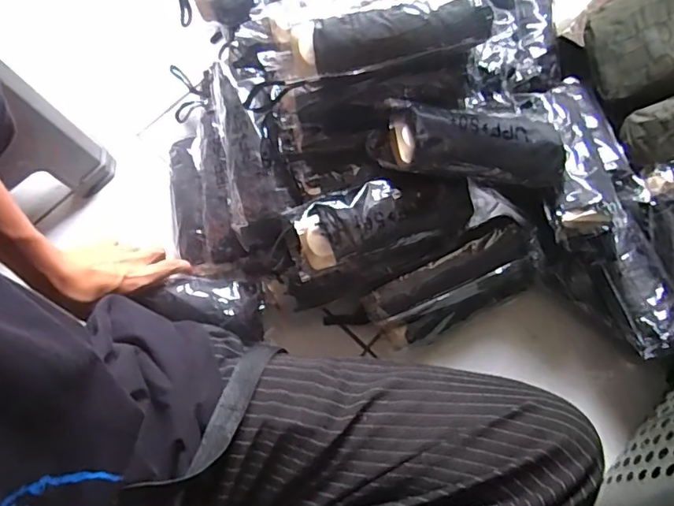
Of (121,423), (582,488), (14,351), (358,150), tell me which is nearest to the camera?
(14,351)

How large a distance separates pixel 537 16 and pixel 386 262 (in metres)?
0.380

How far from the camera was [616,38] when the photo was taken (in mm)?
592

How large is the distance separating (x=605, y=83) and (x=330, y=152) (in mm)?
338

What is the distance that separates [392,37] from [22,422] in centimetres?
37.9

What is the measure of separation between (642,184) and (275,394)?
1.410 feet

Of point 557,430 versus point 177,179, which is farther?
point 177,179

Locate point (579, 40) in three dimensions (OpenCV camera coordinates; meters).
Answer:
(0.303, -0.266, 0.654)

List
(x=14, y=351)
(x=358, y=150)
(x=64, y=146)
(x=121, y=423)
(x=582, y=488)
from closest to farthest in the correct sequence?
(x=14, y=351), (x=121, y=423), (x=582, y=488), (x=358, y=150), (x=64, y=146)

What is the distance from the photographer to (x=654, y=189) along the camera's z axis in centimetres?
54.9

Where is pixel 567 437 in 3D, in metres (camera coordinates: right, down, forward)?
(0.184, 0.147, 0.417)

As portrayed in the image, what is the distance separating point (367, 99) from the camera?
1.577ft

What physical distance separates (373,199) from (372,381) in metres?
0.165

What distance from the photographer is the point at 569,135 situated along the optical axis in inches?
20.99

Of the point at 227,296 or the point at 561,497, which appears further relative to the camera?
the point at 227,296

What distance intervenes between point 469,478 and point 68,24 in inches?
78.55

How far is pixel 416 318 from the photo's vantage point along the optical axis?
55.7 centimetres

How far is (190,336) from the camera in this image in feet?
1.544

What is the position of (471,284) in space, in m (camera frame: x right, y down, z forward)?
(0.140, 0.033, 0.544)

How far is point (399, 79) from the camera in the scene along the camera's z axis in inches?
18.50

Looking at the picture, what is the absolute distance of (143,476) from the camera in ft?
1.181

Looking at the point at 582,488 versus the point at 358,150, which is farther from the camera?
the point at 358,150

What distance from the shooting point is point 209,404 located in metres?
0.428
